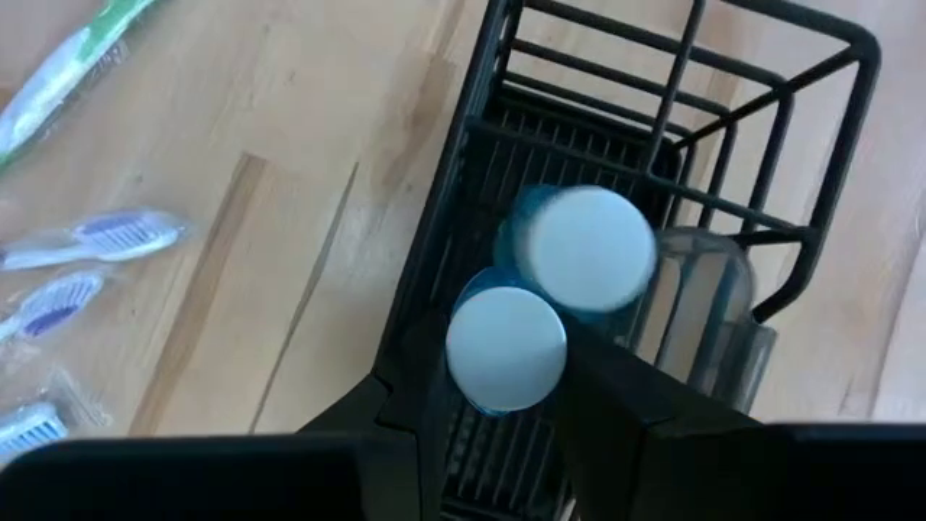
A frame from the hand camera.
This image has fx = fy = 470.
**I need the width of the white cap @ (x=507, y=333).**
2.1 centimeters.

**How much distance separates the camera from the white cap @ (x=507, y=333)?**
8.3 centimeters.

